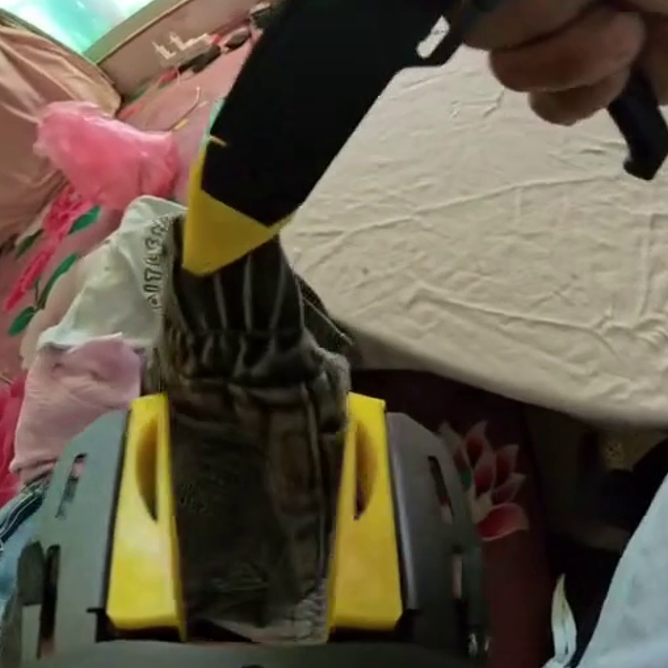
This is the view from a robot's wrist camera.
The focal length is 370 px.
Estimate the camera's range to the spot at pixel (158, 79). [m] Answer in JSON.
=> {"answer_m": 1.211}
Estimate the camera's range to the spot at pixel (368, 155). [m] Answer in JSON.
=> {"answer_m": 0.419}
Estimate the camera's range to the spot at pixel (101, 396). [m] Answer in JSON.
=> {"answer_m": 0.361}
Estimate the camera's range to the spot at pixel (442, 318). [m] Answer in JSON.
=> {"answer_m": 0.290}
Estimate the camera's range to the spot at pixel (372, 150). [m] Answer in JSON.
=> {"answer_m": 0.420}
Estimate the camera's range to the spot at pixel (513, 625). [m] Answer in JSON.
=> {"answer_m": 0.229}
